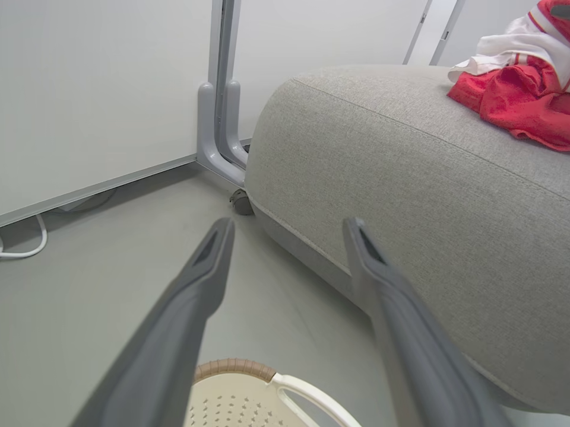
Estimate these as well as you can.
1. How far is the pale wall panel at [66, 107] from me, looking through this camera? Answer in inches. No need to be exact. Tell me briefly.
The pale wall panel at [66, 107] lies at roughly 17 in from the camera.
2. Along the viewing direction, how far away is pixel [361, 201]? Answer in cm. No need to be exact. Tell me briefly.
Pixel [361, 201] sits 37 cm from the camera.
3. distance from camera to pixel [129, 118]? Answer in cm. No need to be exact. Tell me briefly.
Seen from the camera, pixel [129, 118] lies at a depth of 53 cm.
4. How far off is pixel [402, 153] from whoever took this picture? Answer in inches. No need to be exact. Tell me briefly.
The camera sees pixel [402, 153] at a depth of 13 in.
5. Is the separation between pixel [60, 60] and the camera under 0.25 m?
no
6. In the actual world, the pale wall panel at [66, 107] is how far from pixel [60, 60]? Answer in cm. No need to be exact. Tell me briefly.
From the pale wall panel at [66, 107] to pixel [60, 60] it is 7 cm.
